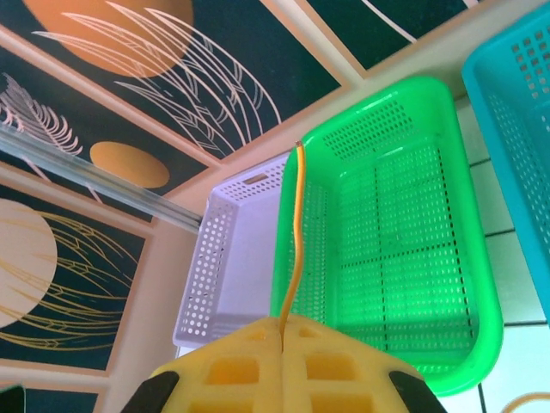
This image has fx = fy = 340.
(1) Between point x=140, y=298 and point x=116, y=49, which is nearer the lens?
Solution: point x=116, y=49
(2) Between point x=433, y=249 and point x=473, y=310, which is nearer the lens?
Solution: point x=473, y=310
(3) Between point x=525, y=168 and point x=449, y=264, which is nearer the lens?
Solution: point x=525, y=168
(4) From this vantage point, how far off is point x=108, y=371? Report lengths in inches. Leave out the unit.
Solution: 28.3
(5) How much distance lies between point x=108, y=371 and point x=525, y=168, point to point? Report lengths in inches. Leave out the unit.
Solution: 32.0
